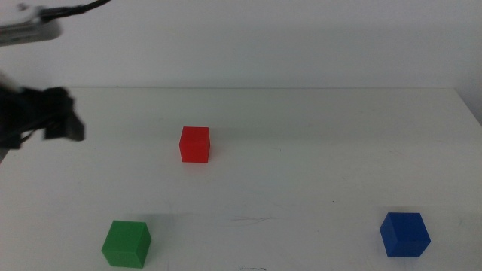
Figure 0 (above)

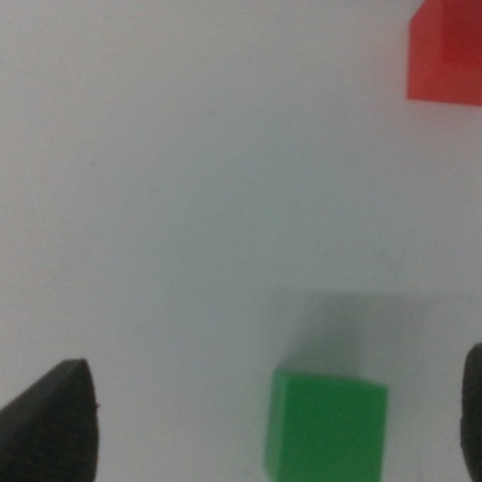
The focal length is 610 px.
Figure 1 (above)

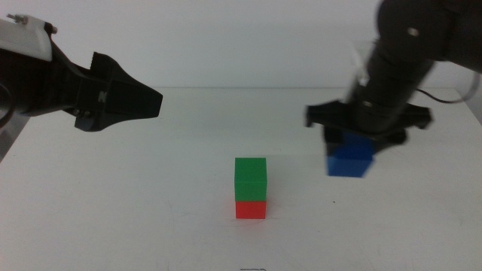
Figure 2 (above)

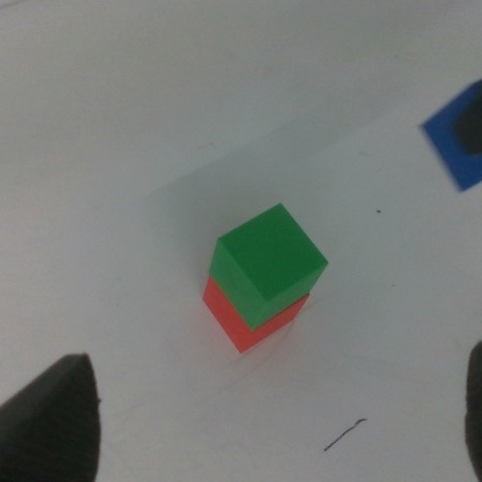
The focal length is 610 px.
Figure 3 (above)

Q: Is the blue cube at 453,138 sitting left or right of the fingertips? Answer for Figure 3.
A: right
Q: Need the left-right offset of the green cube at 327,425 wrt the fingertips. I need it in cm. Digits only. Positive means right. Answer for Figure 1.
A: 2.6
